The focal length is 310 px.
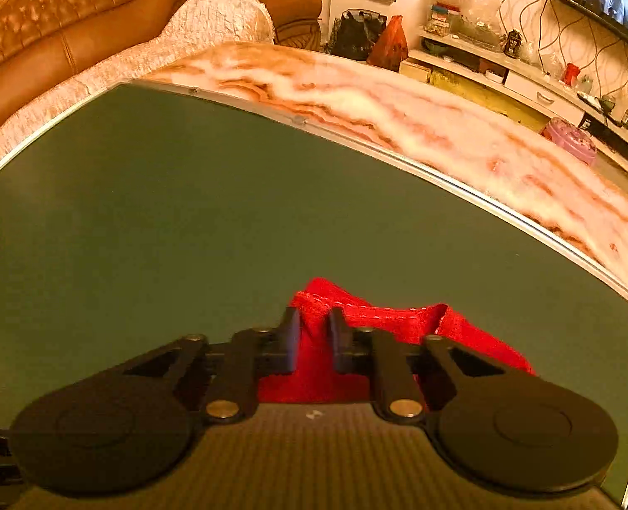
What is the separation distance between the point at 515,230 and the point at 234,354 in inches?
10.10

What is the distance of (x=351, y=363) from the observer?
0.090m

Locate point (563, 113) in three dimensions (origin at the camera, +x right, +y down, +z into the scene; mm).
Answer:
(1236, -696, 1042)

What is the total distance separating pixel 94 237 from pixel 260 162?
6.38 inches

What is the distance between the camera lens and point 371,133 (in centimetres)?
33.4

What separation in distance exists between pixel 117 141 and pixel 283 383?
0.338 metres

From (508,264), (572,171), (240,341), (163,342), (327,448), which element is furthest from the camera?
(572,171)

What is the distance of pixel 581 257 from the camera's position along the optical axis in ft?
0.718

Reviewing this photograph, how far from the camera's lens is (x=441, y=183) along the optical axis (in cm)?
26.3

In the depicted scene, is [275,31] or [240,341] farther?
[275,31]

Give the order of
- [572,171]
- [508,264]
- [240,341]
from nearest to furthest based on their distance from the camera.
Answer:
[240,341]
[508,264]
[572,171]

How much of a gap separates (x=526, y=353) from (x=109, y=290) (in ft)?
0.958

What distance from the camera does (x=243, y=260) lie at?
205mm

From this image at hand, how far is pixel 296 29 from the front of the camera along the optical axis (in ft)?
3.626

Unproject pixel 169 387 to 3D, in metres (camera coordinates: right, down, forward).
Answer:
(-0.034, 0.031, 0.063)

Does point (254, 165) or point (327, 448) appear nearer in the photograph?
point (327, 448)

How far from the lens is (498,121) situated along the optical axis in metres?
0.394

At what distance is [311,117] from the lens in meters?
0.350

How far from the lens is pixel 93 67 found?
2.716 feet

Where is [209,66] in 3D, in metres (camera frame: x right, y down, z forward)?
(-0.198, -0.353, 0.481)

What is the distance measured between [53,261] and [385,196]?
29.2 cm

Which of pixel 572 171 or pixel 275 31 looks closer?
pixel 572 171

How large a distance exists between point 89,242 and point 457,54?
5.871ft
